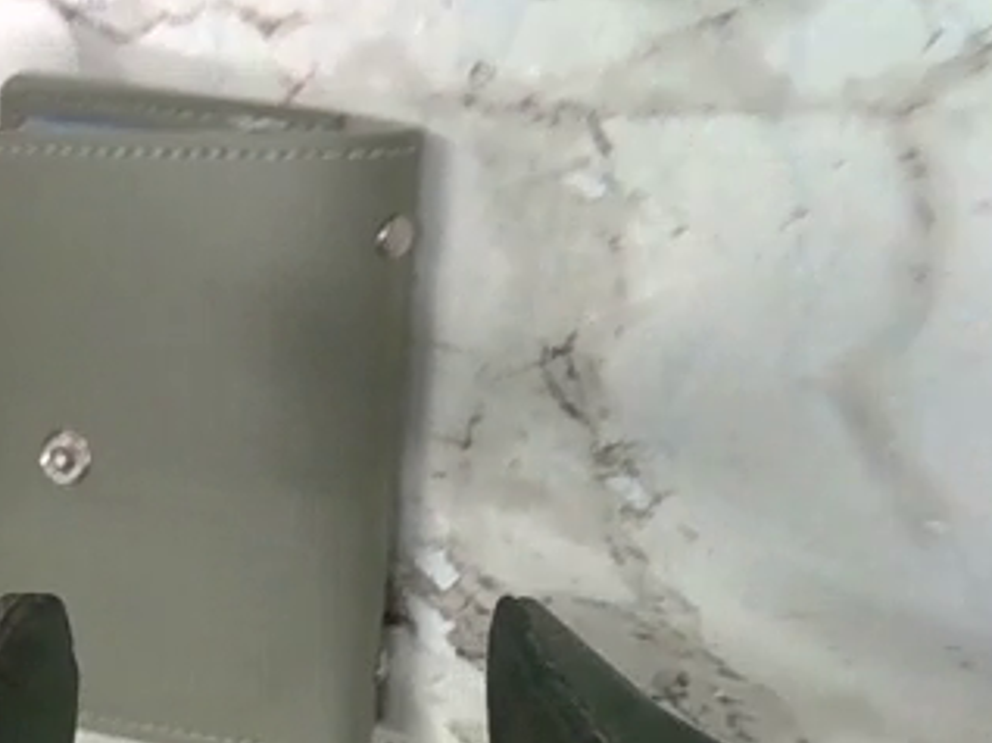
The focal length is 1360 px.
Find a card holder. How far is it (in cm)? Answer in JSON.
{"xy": [163, 235], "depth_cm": 20.2}
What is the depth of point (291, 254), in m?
0.20
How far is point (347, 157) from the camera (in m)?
0.19
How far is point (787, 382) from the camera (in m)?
0.18
